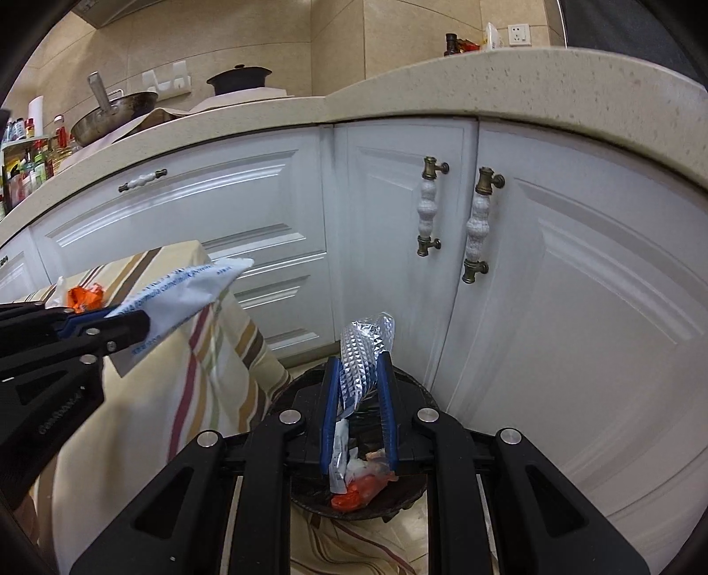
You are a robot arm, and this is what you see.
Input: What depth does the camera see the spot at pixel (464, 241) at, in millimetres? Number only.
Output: 279
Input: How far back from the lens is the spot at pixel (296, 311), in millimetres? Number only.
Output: 728
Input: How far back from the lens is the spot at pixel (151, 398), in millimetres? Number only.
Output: 148
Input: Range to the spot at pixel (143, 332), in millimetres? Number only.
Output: 117
